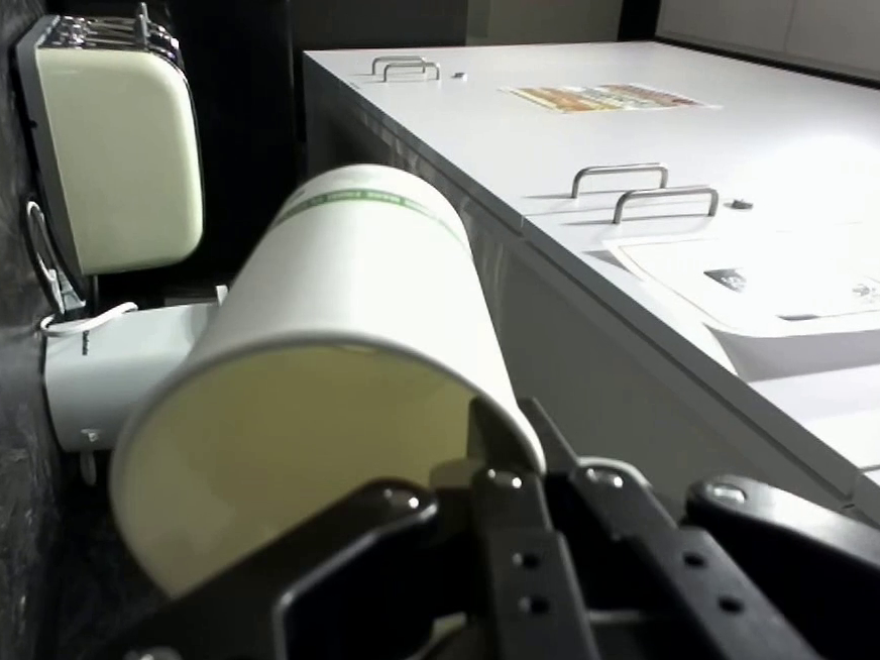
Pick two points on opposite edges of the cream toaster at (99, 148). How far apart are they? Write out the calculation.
Real size ≈ 17.7 cm
Endpoints: (35, 162), (196, 129)
Size in the image = √((196 - 35)² + (162 - 129)²) = 164 px
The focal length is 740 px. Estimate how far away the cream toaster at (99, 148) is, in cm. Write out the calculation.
Distance from the camera = focal length × real size / size in the image = 740 × 17.7 / 164 = 79.9 cm
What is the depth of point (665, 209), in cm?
70.7
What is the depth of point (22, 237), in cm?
71.8
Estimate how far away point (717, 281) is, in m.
0.562
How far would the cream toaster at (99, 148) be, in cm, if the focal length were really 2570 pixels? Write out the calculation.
Distance from the camera = focal length × real size / size in the image = 2570 × 17.7 / 164 = 277.4 cm
